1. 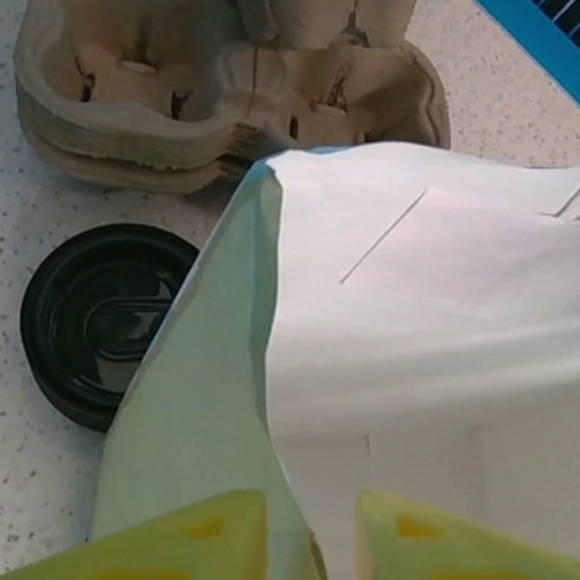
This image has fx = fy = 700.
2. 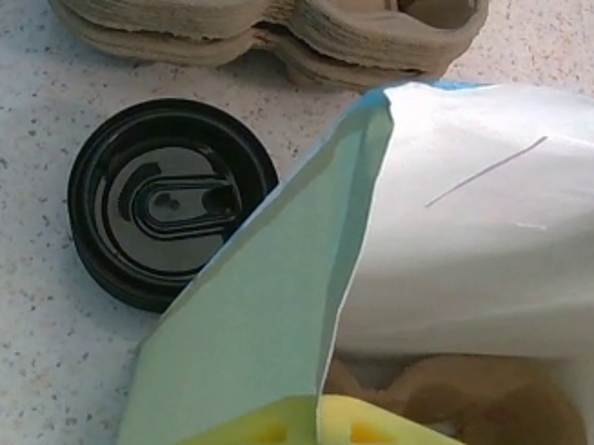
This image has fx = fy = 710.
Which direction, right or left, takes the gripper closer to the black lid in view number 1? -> left
